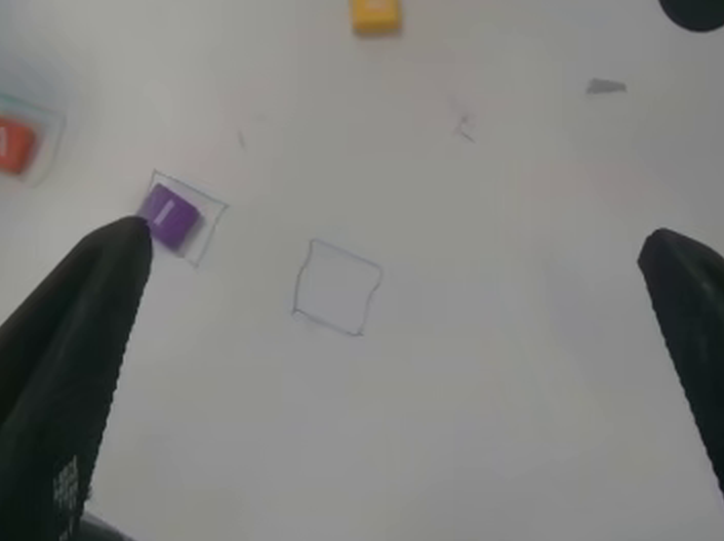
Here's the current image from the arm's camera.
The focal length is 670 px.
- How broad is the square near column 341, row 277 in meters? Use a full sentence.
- In reality, the square near column 341, row 277 is 0.047 metres wide.
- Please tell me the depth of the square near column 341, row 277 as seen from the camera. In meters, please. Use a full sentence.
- The square near column 341, row 277 has a depth from the camera of 0.427 metres.
